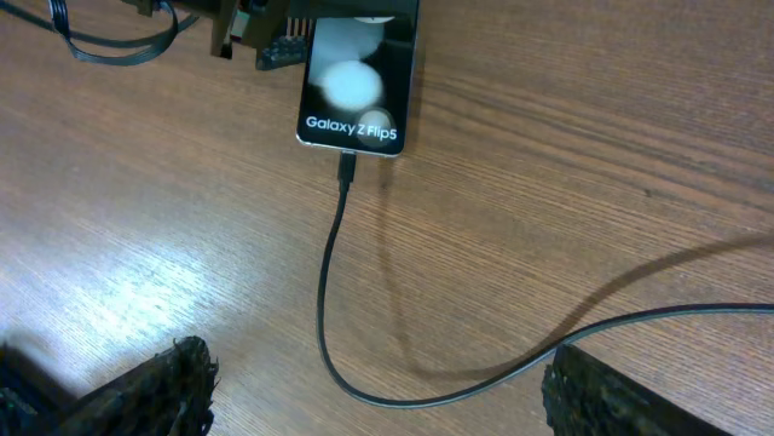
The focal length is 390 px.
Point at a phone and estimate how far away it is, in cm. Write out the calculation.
Position in the image: (358, 76)
Endpoints: (306, 67), (412, 79)
Span in pixels = √((412 - 306)² + (79 - 67)²) = 107 px
Real span ≈ 7.2 cm
Distance = focal length × real span / span in pixels = 390 × 7.2 / 107 = 26.2 cm
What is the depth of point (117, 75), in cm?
37.9
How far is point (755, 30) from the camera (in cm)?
21.2
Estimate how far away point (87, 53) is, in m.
0.389
